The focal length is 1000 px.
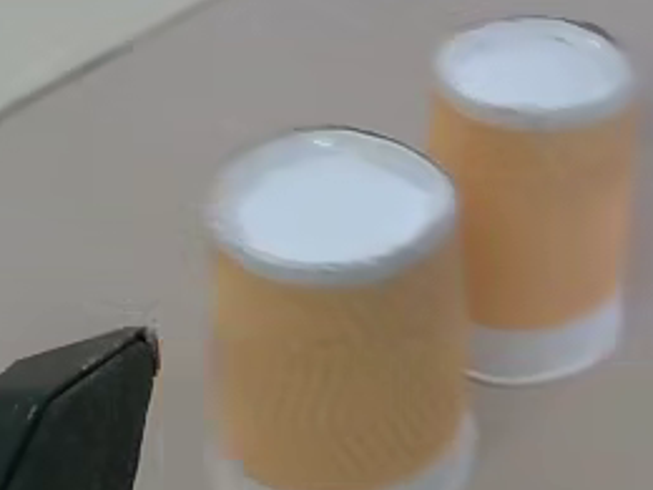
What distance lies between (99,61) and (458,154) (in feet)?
0.734

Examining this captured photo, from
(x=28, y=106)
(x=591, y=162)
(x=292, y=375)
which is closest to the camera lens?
(x=292, y=375)

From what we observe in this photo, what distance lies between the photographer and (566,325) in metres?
0.269

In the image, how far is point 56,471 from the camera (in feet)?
0.251

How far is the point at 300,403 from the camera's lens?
0.703 ft

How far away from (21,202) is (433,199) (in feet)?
0.618

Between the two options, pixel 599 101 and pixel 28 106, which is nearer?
pixel 599 101

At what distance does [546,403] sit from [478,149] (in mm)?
74

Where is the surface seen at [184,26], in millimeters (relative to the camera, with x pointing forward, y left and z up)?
(441, 61, 95)

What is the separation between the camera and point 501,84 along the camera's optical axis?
244 millimetres

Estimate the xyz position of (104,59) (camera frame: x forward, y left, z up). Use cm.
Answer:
(42.4, 9.2, 7.7)

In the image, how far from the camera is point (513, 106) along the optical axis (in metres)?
0.238

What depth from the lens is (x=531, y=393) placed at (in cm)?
26.9

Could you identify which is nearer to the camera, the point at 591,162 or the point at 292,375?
the point at 292,375

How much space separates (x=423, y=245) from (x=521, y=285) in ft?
0.211

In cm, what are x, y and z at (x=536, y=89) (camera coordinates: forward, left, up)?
(24.3, -5.2, 3.8)

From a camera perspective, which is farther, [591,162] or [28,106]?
[28,106]

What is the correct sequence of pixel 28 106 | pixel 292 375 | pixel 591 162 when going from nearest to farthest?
pixel 292 375
pixel 591 162
pixel 28 106

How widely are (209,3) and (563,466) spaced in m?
0.289

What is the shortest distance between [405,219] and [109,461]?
12.5cm

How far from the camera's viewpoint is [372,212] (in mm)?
209

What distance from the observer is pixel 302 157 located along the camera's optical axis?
0.222 meters

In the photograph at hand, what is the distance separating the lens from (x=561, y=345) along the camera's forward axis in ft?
0.891
